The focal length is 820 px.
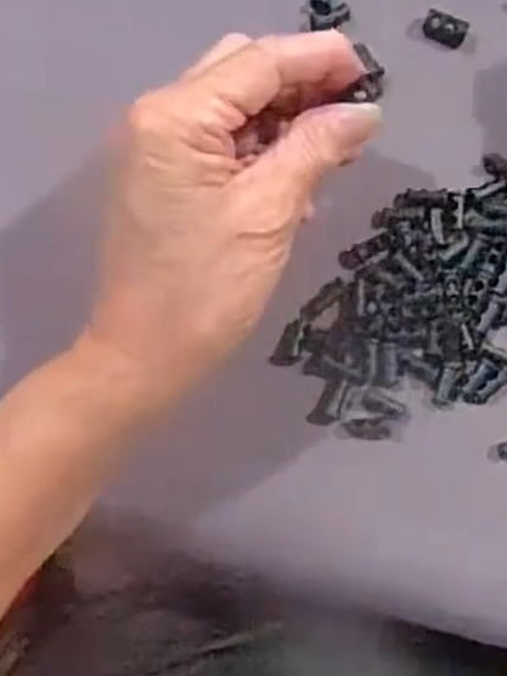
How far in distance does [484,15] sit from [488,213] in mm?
90

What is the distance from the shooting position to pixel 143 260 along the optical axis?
25.2 cm

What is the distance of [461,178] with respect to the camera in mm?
328

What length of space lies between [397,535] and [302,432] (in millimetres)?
52

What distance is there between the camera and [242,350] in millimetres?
317

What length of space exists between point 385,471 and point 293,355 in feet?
0.18

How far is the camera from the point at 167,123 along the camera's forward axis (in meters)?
0.25

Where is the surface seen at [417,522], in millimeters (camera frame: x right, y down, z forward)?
(62, 69, 302)

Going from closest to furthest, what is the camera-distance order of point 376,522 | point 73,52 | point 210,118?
point 210,118 < point 376,522 < point 73,52

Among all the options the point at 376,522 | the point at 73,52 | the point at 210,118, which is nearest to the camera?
the point at 210,118

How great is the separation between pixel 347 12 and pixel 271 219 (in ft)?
0.42

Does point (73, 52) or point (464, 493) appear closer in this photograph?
point (464, 493)

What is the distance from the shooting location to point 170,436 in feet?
1.01

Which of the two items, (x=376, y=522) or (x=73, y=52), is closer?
(x=376, y=522)

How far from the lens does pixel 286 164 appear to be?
10.56 inches

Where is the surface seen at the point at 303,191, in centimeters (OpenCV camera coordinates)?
(1.7, -4.8, 27.1)

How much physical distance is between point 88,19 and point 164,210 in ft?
1.52

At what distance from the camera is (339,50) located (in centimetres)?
27.2

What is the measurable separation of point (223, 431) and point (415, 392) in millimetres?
75

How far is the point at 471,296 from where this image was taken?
1.038ft

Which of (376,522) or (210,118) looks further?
(376,522)

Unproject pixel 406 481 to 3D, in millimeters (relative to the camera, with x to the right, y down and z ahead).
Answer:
(58, 54, 307)

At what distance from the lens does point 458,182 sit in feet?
1.07
